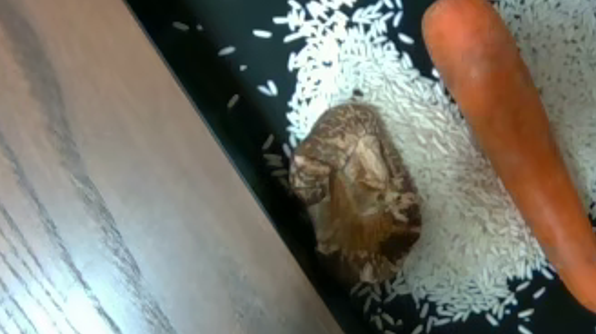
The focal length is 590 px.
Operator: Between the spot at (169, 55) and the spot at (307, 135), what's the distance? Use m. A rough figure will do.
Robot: 0.06
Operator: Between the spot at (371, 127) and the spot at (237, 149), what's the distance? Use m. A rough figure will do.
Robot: 0.05
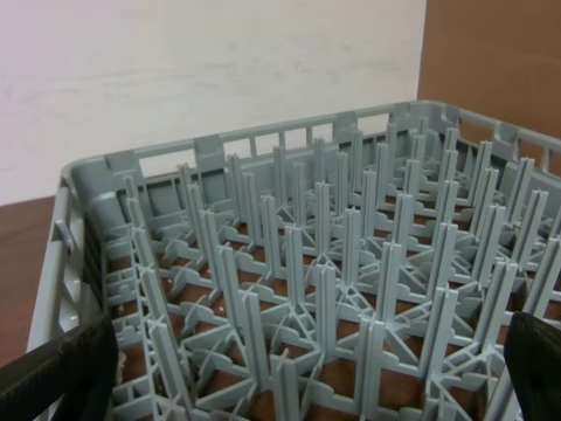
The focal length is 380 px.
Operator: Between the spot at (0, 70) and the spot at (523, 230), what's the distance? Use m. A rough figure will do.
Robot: 0.61
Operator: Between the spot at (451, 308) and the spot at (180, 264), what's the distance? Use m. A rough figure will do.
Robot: 0.27
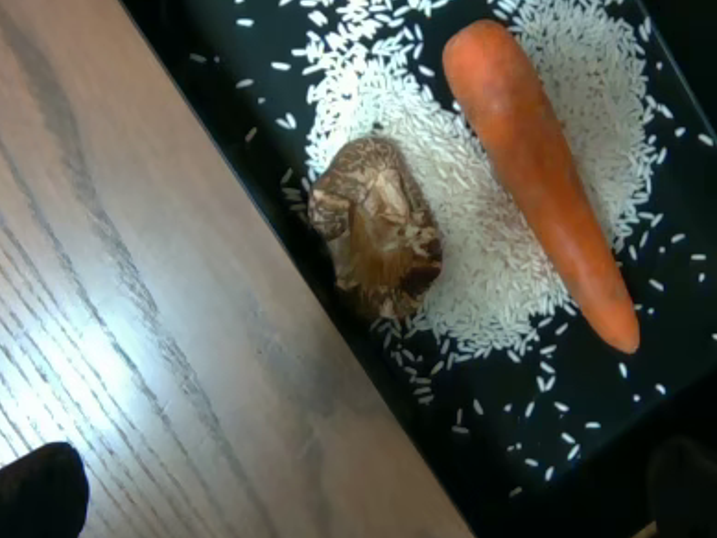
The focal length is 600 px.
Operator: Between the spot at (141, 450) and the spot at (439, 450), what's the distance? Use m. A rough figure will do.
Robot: 0.12
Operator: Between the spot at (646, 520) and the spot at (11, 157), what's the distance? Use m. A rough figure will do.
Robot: 0.26
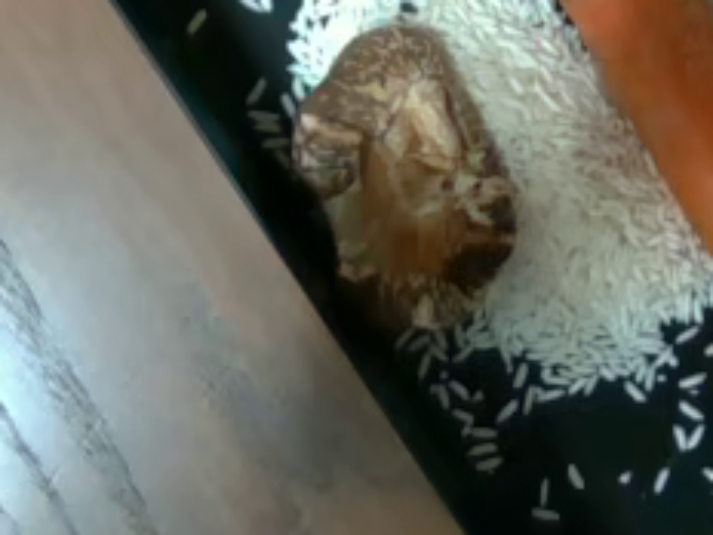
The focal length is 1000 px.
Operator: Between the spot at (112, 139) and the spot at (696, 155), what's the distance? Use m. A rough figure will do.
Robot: 0.13
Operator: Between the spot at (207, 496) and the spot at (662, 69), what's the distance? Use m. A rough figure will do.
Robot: 0.14
